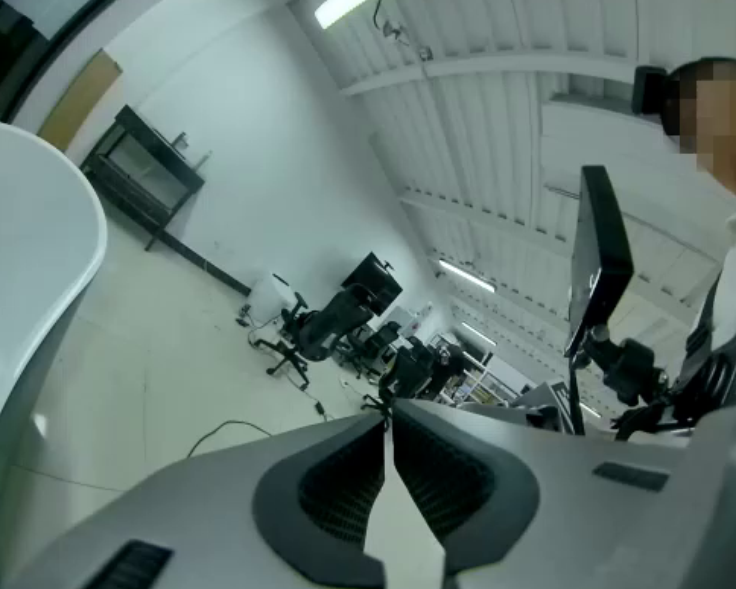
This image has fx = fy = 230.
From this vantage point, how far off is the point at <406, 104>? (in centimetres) 200.6 cm
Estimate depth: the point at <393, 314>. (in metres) 4.405 m
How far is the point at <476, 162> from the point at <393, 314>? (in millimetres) 3028 mm
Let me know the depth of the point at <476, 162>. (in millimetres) 2026 mm
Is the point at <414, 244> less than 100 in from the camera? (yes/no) no
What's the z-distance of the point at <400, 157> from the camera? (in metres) 2.926 m
